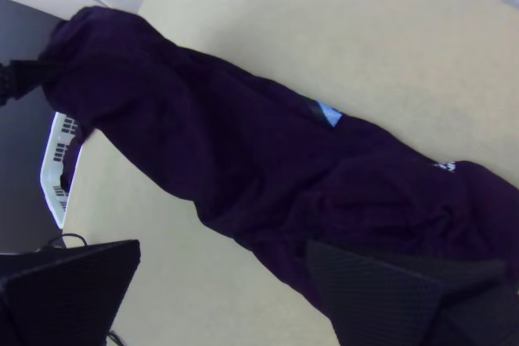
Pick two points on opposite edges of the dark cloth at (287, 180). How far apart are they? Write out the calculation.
Actual size ~ 17.7 cm
Edges: (255, 255), (321, 104)
Size in pixels = sqrt((321 - 255)**2 + (255 - 104)**2) = 165 px
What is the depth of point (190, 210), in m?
0.371
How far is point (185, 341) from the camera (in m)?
0.350
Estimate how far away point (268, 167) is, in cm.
28.4
